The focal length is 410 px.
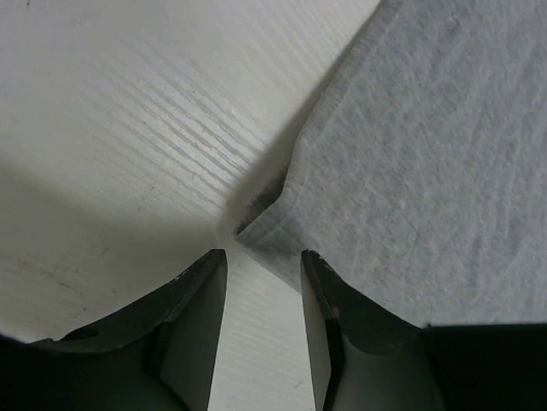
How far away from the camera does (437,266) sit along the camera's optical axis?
0.235 meters

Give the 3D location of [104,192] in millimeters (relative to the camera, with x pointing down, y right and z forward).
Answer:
(-4, -54, 130)

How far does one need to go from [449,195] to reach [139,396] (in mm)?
209

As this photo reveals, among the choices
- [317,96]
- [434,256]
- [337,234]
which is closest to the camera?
[317,96]

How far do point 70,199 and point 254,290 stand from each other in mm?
80

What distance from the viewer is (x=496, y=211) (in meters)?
0.253

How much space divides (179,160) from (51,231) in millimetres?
46

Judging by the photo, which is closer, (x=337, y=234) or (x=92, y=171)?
(x=92, y=171)

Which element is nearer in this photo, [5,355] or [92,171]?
[5,355]

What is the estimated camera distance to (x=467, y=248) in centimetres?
24.0

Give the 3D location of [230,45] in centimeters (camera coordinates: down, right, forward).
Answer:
(-5.6, -1.5, 14.2)

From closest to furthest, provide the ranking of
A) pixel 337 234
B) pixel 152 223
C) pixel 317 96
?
pixel 152 223 < pixel 317 96 < pixel 337 234

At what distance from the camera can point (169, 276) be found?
0.147m

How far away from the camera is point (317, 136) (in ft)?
0.559

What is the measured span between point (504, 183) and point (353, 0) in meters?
0.161

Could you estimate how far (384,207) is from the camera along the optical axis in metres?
0.201

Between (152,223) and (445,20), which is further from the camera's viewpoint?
(445,20)

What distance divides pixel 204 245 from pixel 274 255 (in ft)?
0.105

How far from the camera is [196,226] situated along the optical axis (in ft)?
0.489

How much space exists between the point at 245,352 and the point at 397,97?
5.34 inches

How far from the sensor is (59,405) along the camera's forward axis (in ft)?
0.148

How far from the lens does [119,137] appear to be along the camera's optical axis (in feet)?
0.422

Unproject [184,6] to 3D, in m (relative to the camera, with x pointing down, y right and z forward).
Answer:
(-0.064, -0.029, 0.132)
